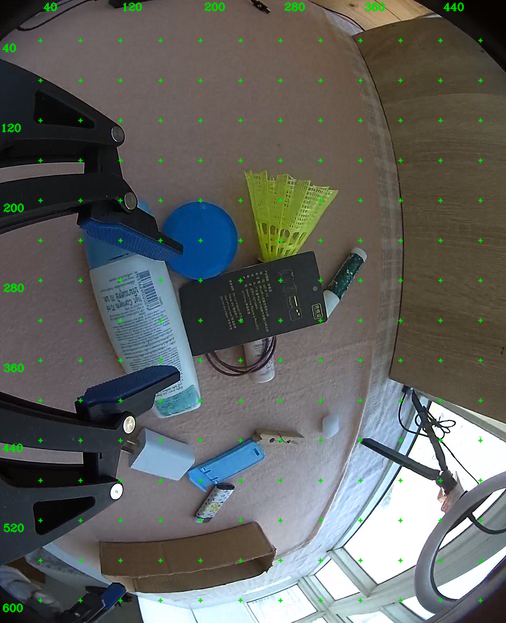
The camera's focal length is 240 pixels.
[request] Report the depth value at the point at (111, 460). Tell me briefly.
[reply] Approximately 65 mm.
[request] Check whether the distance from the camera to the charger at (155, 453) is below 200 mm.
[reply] Yes.
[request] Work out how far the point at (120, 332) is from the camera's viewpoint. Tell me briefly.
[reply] About 125 mm from the camera.
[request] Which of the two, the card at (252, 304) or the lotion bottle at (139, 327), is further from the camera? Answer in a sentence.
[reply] The card is further away.
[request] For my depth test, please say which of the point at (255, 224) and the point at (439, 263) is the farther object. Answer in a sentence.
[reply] That would be the point at (439, 263).
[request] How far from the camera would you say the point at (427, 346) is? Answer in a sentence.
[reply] The point at (427, 346) sits about 226 mm away.
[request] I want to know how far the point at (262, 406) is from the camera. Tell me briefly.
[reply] Looks like 205 mm.
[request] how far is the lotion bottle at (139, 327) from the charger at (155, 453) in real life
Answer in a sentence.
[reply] I get 104 mm.
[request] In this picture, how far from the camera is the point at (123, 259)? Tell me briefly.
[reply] Approximately 114 mm.
